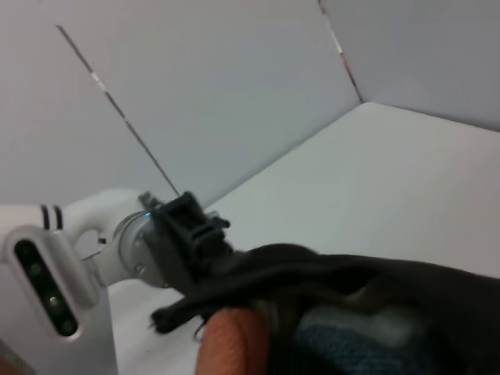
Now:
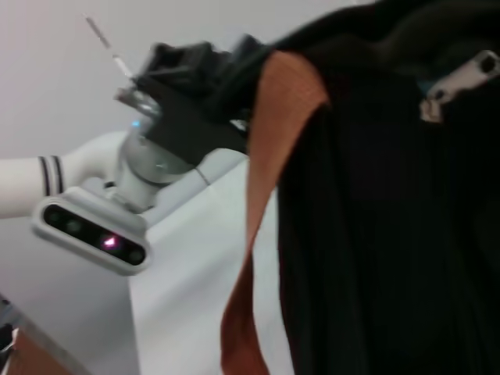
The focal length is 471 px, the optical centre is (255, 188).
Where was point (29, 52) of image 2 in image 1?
[21, 83]
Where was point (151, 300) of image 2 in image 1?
[134, 337]
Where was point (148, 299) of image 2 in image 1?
[129, 336]
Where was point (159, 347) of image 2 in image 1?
out of view
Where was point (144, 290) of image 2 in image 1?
[126, 325]
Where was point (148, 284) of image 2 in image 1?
[130, 320]
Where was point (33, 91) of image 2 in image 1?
[24, 120]
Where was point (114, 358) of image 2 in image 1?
out of view
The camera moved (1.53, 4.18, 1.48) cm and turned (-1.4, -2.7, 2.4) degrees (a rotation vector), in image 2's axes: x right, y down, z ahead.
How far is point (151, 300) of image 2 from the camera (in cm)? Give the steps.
Same point in image 1: (134, 337)
Lens distortion: small
Corrected for the turn = (134, 337) rotated by (1.4, 2.7, -2.4) degrees = (164, 327)
Parallax in y = 327 - 300 = 27 px
Pixels from centre = 327 - 188 = 139 px
Depth = (focal length * move down - pixels from centre * move ahead) / parallax = (471 * 4.18 - 139 * 1.48) / 27 = (1968.78 - 205.72) / 27 = 1763.06 / 27 = 65.3 cm
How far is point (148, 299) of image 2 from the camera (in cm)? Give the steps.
Same point in image 1: (129, 336)
Lens distortion: small
Corrected for the turn = (129, 336) rotated by (1.4, 2.7, -2.4) degrees = (159, 326)
Parallax in y = 326 - 299 = 27 px
Pixels from centre = 326 - 188 = 138 px
Depth = (focal length * move down - pixels from centre * move ahead) / parallax = (471 * 4.18 - 138 * 1.48) / 27 = (1968.78 - 204.24) / 27 = 1764.54 / 27 = 65.4 cm
